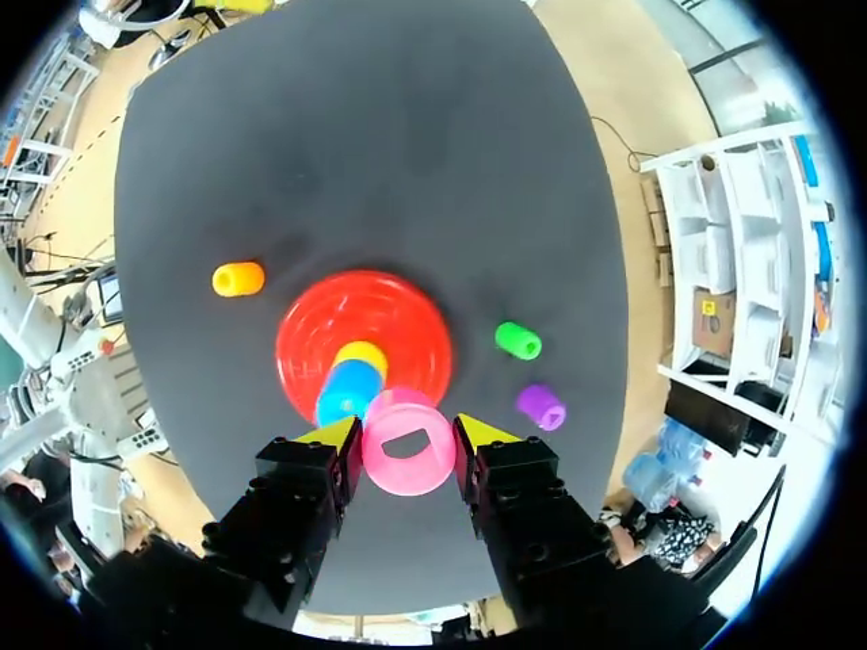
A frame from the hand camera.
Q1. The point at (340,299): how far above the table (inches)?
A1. 0.9 inches

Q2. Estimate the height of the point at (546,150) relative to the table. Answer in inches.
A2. 0.0 inches

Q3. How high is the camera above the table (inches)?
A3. 10.9 inches

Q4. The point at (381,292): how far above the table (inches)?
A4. 0.8 inches

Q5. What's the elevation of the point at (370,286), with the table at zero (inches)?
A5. 0.8 inches

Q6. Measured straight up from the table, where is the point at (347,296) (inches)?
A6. 0.9 inches

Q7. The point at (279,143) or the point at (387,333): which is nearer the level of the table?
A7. The point at (279,143)

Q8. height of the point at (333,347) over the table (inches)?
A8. 0.9 inches

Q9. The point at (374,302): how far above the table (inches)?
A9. 0.9 inches

